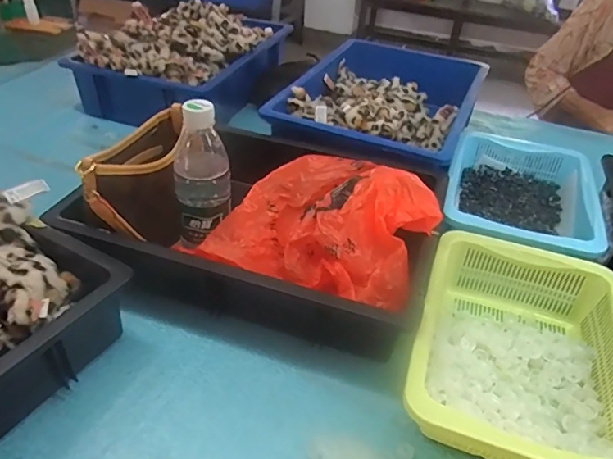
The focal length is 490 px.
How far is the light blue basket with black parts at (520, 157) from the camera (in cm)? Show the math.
Endpoints: (448, 174), (602, 209)
Actual size ≈ 24.3 cm
Size in pixels = √((602 − 448)² + (209 − 174)²) = 158 px
Depth = focal length × actual size ÷ size in pixels = 490 × 24.3 ÷ 158 = 75.4 cm
